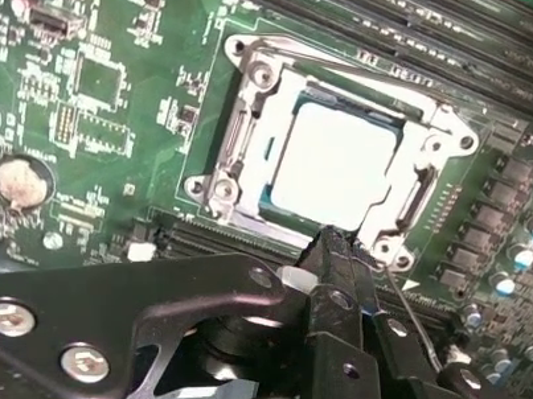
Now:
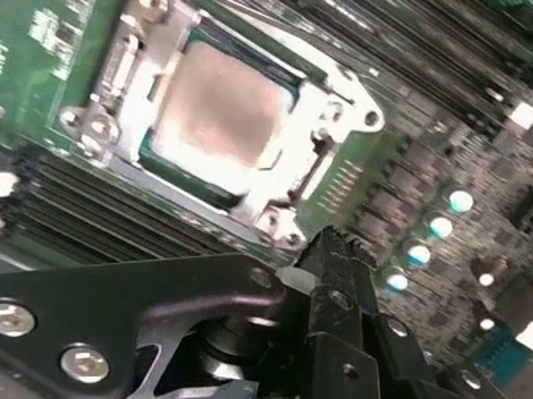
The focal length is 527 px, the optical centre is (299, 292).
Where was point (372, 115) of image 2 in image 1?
[467, 140]
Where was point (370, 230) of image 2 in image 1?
[475, 243]
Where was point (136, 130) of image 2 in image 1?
[255, 187]
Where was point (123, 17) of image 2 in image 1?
[240, 94]
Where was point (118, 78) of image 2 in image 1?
[237, 145]
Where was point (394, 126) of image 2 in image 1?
[489, 146]
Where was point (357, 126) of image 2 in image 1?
[454, 151]
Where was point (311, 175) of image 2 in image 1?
[416, 202]
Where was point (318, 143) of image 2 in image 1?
[420, 173]
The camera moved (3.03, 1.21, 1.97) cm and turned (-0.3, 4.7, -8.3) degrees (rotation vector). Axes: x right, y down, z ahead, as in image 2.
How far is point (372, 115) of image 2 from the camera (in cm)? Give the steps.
Same point in image 1: (467, 140)
Lens distortion: small
Without the rotation = (467, 140) rotated by (0.3, -4.7, 8.3) degrees = (441, 163)
Shift in x = 441 − 372 = 69 px
Pixels from centre = 441 − 299 = 142 px
Depth = (focal length × move right − pixels from centre × move ahead) ÷ shift = (527 × 3.03 − 142 × 1.97) ÷ 69 = (1596.81 − 279.74) ÷ 69 = 1317.07 ÷ 69 = 19.1 cm
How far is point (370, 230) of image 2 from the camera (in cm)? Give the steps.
Same point in image 1: (475, 243)
Lens distortion: small
Without the rotation = (475, 243) rotated by (0.3, -4.7, 8.3) degrees = (434, 264)
Shift in x = 434 − 370 = 64 px
Pixels from centre = 434 − 299 = 135 px
Depth = (focal length × move right − pixels from centre × move ahead) ÷ shift = (527 × 3.03 − 135 × 1.97) ÷ 64 = (1596.81 − 265.95) ÷ 64 = 1330.86 ÷ 64 = 20.8 cm
